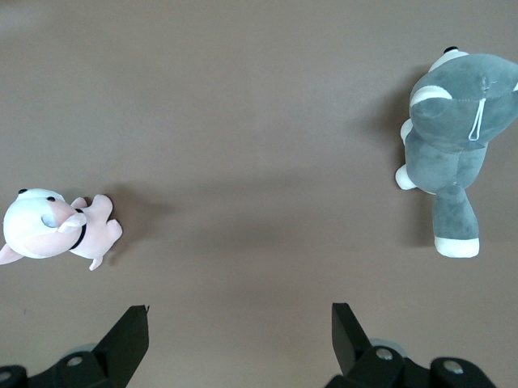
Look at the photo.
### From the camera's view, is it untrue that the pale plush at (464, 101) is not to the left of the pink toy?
no

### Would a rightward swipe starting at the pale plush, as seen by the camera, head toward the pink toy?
no

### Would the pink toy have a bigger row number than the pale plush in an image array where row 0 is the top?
yes

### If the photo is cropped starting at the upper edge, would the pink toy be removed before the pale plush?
no

